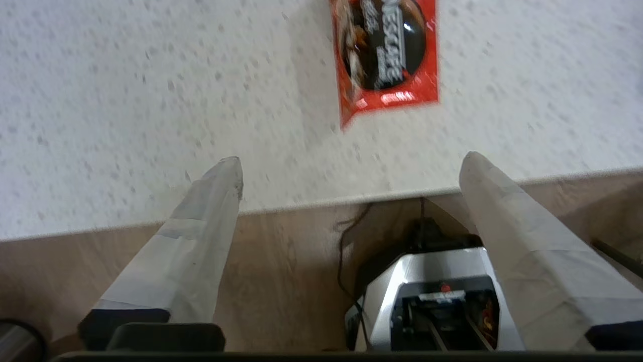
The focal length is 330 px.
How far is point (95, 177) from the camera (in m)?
0.18
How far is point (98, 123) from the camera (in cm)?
17.1
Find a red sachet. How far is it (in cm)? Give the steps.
Pixel: (383, 28)
Edge pixels: (335, 64), (437, 56)
Apparent size = √((437 - 335)² + (64 - 56)²) = 102 px
Actual size ≈ 5.0 cm
Depth = focal length · actual size / apparent size = 330 · 5.0 / 102 = 16.2 cm
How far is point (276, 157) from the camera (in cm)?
17.9
